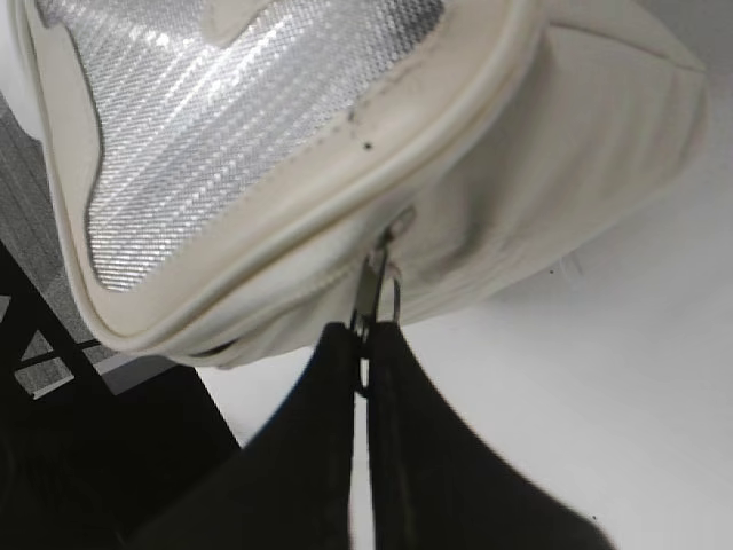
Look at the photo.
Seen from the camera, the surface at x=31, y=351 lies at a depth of 56.3 cm.
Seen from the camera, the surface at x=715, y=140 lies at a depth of 20.9 cm.
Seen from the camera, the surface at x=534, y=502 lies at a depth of 6.2 cm.
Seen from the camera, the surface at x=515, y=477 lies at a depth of 6.8 cm.
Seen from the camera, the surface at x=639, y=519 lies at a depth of 21.6 cm.
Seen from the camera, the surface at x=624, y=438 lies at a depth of 22.0 cm.
